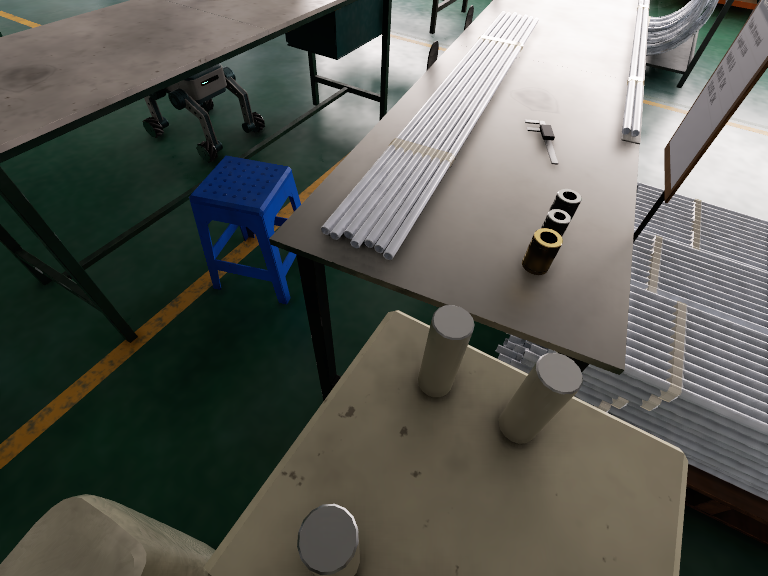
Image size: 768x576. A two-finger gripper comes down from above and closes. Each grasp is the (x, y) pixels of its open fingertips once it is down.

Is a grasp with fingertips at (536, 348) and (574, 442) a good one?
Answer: Yes

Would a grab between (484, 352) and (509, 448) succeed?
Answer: No

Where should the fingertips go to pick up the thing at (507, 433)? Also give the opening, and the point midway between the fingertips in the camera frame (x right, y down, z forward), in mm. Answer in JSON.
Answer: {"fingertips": [[513, 368], [576, 418]], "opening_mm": 54, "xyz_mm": [119, 77, 296]}

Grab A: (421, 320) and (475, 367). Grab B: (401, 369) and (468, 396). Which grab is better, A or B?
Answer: A

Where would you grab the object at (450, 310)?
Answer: [[414, 333], [479, 354]]

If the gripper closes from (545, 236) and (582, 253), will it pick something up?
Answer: No

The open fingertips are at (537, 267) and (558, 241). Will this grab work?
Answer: Yes

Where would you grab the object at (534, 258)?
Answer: [[523, 243], [561, 258]]

